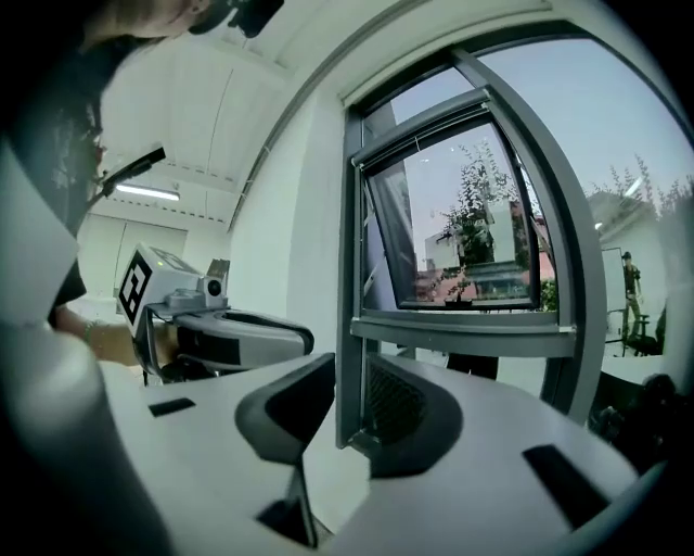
Prompt: What's the camera's distance to the bar at pixel <464, 332>?
1. 267 centimetres 2. 140 centimetres 3. 39 centimetres 4. 74 centimetres
Response: 3

Prompt: What's the distance to point <303, 293> from the camera position?
1. 83 centimetres 2. 29 centimetres 3. 41 centimetres 4. 58 centimetres
Response: 4

Prompt: Work out which of point <230, 212> and point <407, 189> is closer to the camera.
1. point <230, 212> 2. point <407, 189>
Response: 2

Prompt: Which of point <206, 283> and point <304, 190> is at the greater distance from the camera?
1. point <304, 190> 2. point <206, 283>
Response: 1

Prompt: Now find how far the bar at pixel <464, 332> is from point <479, 323>.
1. 8 centimetres 2. 5 centimetres 3. 11 centimetres
Response: 2

Prompt: In this photo, does point <433, 161> lie less than 20 centimetres from the point the shot was taken from?
1. Yes 2. No
Response: 2

